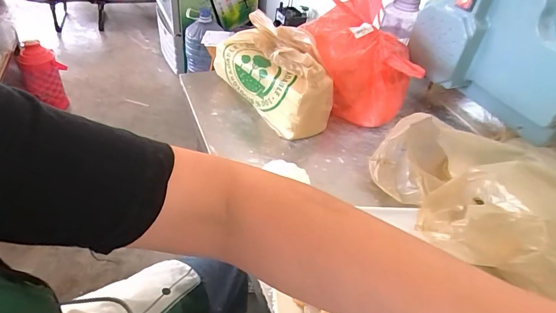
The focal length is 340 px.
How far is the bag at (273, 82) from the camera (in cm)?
64.2
